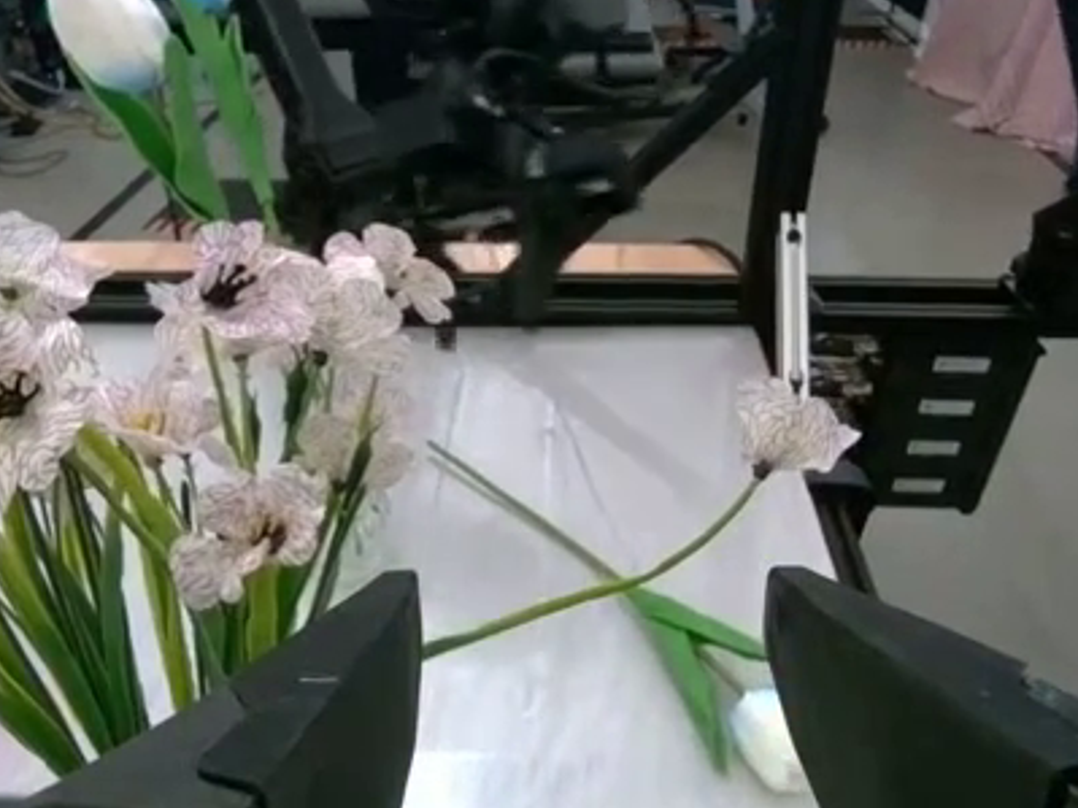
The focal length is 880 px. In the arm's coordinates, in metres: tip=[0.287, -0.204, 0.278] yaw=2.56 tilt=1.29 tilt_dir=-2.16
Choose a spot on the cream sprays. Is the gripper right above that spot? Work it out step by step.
Cream sprays: at (44, 406)
Going straight down, the gripper lands: below the picture
Gap right in the picture ~ -0.095 m
Gap up in the picture ~ 0.059 m
Picture right, in the arm's axes = (cos(yaw), sin(yaw)) = (cos(2.56), sin(2.56)) = (-0.836, 0.549)
Picture up, in the arm's axes = (-sin(yaw), cos(yaw)) = (-0.549, -0.836)
Move = gap right * picture right + gap up * picture up = -0.095 * (-0.836, 0.549) + 0.059 * (-0.549, -0.836) = (0.047, -0.101) m
Target = tip + move = (0.287, -0.204) + (0.047, -0.101) = (0.334, -0.305) m
Length of the move = sqrt(0.047**2 + (-0.101)**2) = 0.111 m
Lined up (within 0.02 m)? 0.111 >= 0.02, so no
